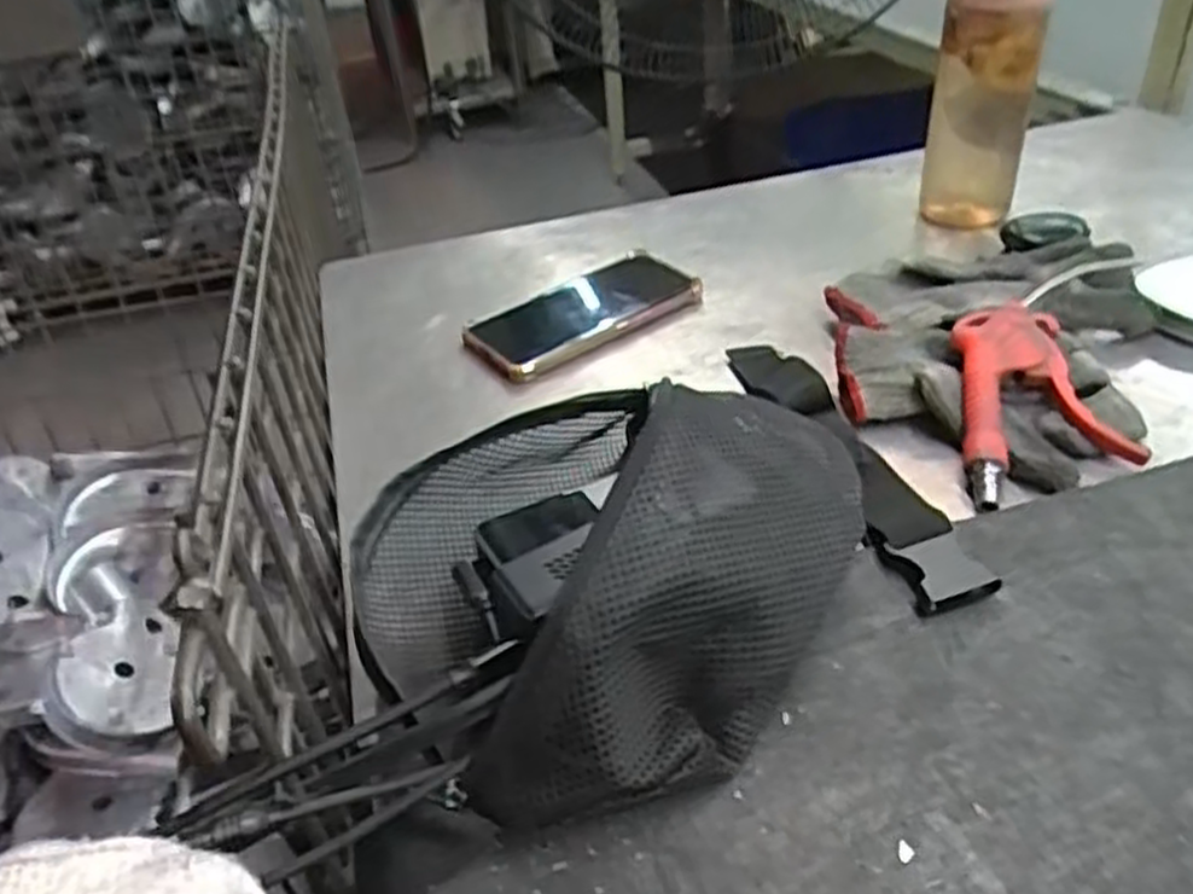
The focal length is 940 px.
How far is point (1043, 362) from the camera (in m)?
0.531
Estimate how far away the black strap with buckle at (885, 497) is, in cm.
52.5
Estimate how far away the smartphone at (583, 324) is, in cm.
67.7
